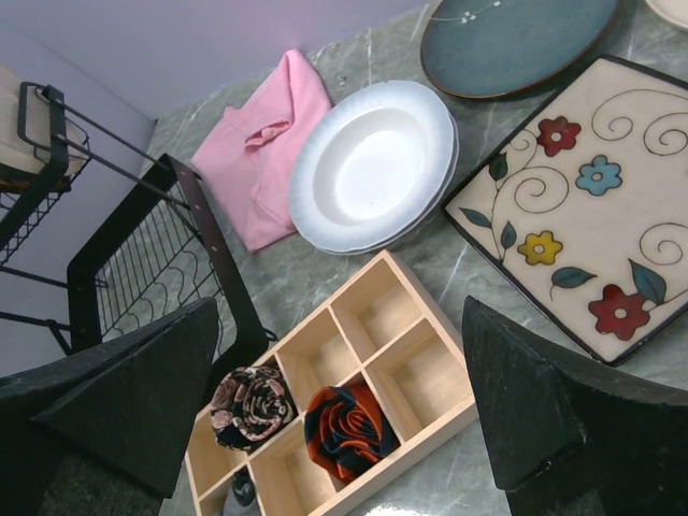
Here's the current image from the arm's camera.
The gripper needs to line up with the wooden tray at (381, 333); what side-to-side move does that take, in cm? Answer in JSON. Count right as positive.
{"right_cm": 3.4}
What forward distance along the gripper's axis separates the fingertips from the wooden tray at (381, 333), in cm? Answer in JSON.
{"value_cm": 13.3}
